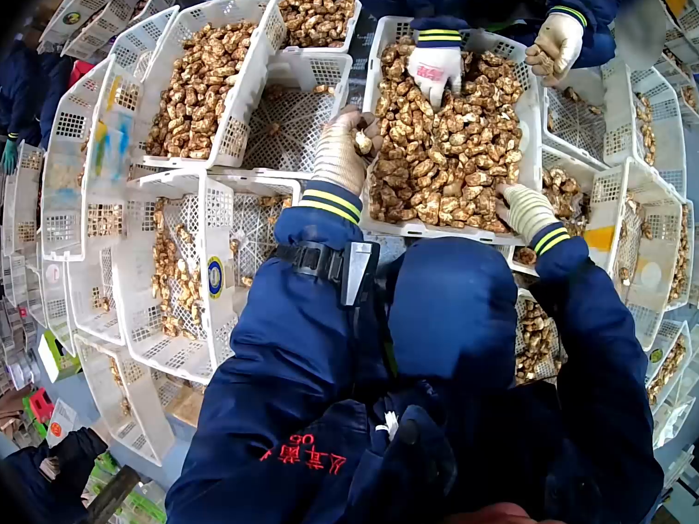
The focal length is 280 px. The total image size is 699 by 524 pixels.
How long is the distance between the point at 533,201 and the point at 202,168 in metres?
0.624

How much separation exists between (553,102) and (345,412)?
1080mm

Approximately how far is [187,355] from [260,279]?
1.802 feet

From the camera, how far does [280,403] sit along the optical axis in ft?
0.740

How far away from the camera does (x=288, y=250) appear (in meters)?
0.306

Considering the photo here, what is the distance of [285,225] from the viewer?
302 mm

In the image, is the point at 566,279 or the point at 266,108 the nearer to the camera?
the point at 566,279

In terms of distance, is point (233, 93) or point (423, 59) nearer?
point (423, 59)

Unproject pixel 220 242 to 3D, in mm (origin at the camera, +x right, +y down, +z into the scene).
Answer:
(-309, -45, 623)

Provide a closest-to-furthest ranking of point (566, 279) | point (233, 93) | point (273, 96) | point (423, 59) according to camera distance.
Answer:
point (566, 279) < point (423, 59) < point (233, 93) < point (273, 96)

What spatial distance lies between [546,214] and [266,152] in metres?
0.767

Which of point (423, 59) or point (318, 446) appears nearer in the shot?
point (318, 446)

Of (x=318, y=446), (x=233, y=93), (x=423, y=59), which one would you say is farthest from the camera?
(x=233, y=93)

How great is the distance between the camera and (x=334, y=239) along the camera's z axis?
11.61 inches

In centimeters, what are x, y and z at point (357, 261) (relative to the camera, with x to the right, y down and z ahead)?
(0.8, 0.0, 28.9)

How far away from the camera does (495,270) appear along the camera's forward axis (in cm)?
30.7

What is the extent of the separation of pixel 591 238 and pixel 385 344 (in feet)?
2.007

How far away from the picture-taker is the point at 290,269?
297mm

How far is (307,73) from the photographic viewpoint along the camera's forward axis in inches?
26.95

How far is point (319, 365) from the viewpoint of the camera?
0.918 ft

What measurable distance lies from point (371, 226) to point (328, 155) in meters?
0.209

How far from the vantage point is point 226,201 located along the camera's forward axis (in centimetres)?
63.3

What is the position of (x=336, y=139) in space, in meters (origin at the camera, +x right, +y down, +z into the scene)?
(-0.018, -0.143, 0.310)
